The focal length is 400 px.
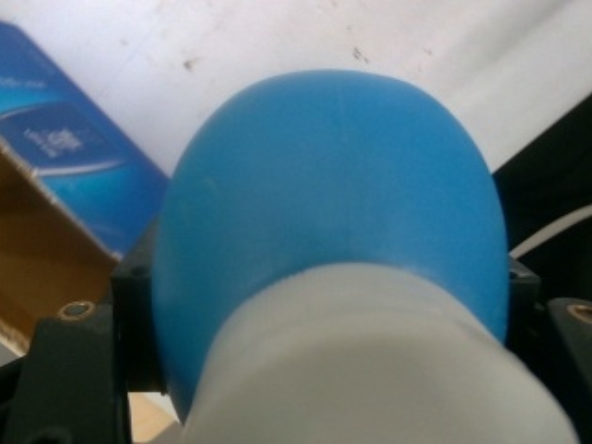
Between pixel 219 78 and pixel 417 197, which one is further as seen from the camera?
pixel 219 78

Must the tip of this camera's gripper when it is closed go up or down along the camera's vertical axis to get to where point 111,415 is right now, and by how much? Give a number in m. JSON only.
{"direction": "down", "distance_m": 0.022}

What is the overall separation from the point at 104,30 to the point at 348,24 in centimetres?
20.6

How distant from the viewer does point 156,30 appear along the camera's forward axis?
0.330m

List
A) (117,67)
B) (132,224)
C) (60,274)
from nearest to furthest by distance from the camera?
(132,224)
(60,274)
(117,67)

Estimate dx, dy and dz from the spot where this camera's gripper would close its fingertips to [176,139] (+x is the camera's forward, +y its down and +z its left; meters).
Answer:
(0.244, -0.083, 0.109)

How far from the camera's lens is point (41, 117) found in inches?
9.95

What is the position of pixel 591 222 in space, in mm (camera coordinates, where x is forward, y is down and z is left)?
(460, 1, -319)

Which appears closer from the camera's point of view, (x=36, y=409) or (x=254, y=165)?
(x=36, y=409)

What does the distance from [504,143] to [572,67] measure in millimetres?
78

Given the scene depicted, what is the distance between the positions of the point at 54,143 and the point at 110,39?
0.447 feet

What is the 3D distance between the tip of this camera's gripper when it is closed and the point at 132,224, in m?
0.178

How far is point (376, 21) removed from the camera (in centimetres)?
33.7

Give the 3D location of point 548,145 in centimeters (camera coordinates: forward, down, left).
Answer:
(47.7, -8.7, -28.5)

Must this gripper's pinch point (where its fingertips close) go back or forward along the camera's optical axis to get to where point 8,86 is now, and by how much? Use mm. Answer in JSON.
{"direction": "forward", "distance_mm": 130}

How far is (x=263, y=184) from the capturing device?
8.1 cm

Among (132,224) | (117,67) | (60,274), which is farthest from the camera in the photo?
(117,67)

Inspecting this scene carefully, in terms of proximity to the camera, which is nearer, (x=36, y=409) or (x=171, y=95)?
(x=36, y=409)

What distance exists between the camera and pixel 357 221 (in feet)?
0.255

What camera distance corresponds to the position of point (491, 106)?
0.361 m

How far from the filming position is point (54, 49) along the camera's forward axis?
33.1 cm

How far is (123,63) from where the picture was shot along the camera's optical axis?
0.337m

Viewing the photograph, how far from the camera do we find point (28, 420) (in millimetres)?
56

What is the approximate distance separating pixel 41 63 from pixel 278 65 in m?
0.195

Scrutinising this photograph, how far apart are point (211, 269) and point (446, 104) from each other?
1.100 ft

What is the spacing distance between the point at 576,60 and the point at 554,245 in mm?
201

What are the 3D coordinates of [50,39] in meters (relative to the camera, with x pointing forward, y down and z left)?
(0.329, -0.158, 0.212)
